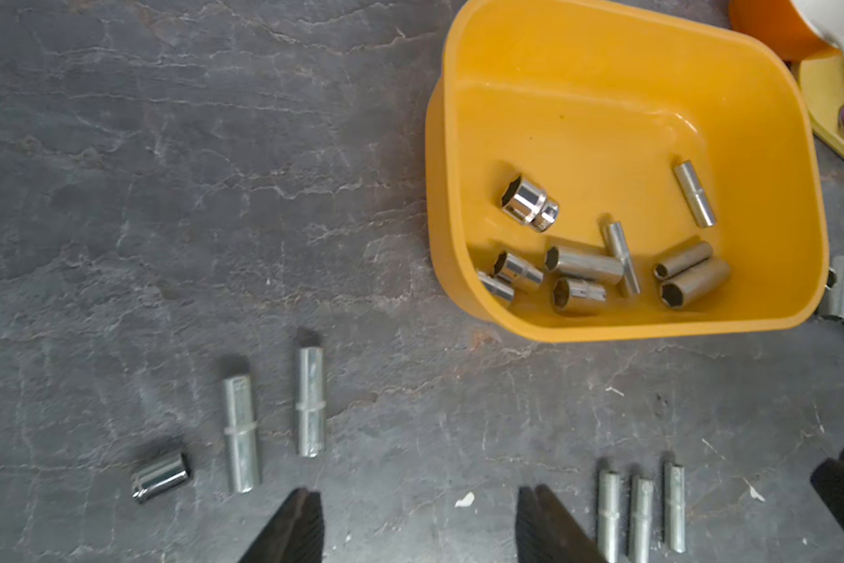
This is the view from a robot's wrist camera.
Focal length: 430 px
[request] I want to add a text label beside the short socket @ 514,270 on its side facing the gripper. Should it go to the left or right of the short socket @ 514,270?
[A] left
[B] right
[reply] [A]
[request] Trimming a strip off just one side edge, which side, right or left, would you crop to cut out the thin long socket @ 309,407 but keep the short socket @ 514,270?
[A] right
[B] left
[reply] [B]
